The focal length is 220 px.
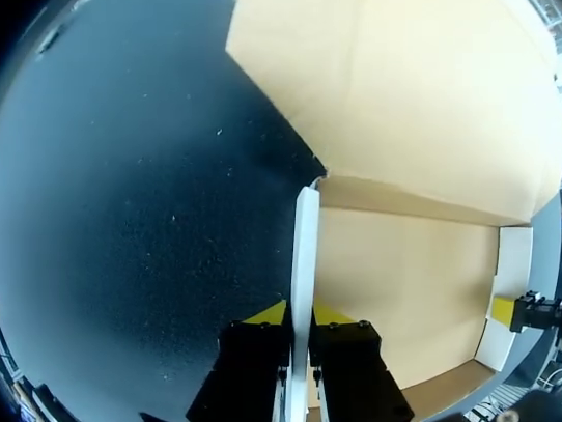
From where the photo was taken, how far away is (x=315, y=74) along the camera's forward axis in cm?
12.4

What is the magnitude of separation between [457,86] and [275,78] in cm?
18.8

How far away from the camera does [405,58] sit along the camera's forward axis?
13.5cm

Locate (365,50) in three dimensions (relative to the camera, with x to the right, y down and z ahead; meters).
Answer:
(0.064, -0.131, 0.131)

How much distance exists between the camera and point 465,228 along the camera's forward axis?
0.413 ft

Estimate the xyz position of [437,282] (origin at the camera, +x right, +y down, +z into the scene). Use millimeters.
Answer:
(110, 50, 120)

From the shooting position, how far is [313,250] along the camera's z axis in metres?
0.084

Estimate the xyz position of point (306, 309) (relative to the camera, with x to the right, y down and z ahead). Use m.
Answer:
(0.010, 0.039, 0.081)

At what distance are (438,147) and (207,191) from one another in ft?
0.528

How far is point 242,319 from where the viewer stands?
0.107 m

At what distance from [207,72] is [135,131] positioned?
0.060 metres

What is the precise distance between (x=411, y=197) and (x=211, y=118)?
0.131 metres

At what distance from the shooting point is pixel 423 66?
0.450 feet

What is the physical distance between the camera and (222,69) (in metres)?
0.119

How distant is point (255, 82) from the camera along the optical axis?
0.393 feet

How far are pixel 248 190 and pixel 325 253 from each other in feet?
0.174

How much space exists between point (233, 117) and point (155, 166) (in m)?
0.053

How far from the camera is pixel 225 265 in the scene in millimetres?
109
